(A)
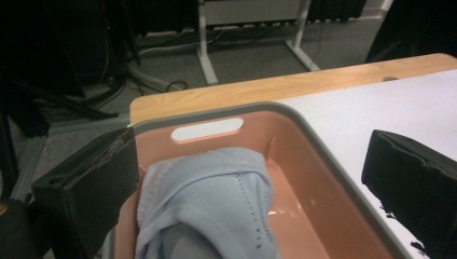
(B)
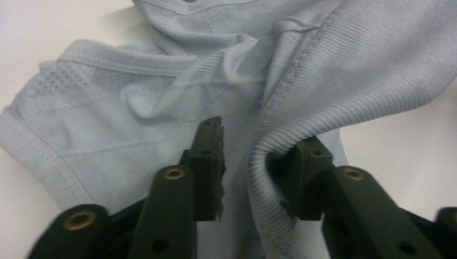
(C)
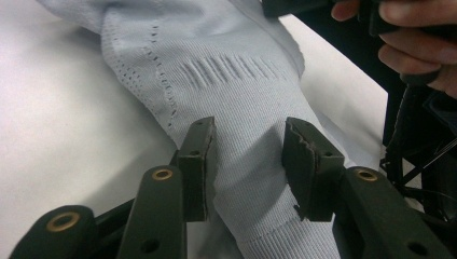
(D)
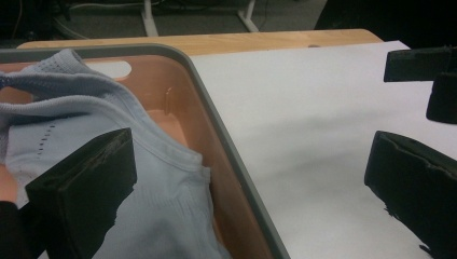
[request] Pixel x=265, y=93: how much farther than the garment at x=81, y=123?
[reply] 15.5 cm
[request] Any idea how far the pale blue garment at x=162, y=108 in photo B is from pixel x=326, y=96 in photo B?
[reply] 11.4 cm
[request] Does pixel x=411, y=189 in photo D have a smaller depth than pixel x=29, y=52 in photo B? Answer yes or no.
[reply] Yes
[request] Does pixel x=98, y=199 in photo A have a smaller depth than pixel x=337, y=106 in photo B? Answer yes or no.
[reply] Yes
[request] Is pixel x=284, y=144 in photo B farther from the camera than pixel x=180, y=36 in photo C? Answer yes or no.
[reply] No
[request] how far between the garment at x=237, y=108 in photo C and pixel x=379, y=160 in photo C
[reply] 21.6 cm
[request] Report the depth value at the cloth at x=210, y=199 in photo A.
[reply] 17.5 cm
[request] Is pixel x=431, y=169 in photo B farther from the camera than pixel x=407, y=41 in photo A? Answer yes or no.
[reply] No
